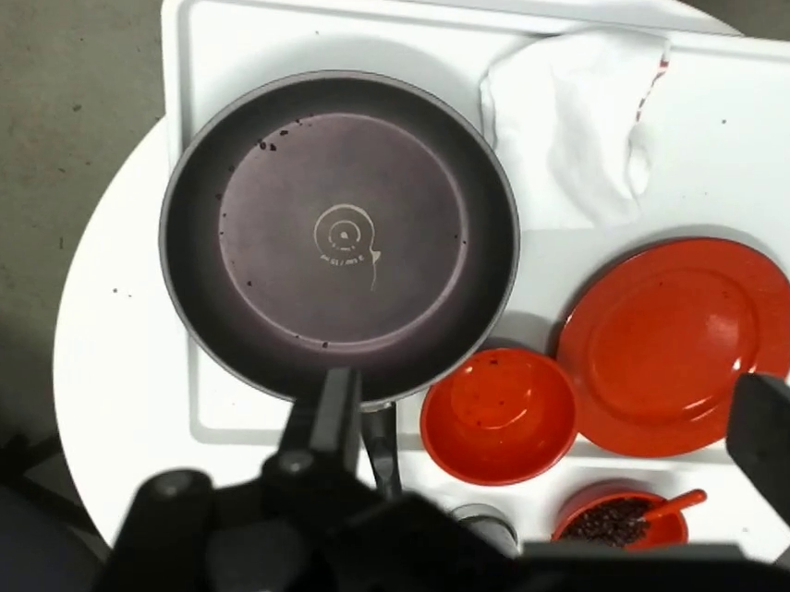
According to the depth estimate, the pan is 641 mm from the camera.
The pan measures 308 mm across.
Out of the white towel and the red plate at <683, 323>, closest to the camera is the white towel.
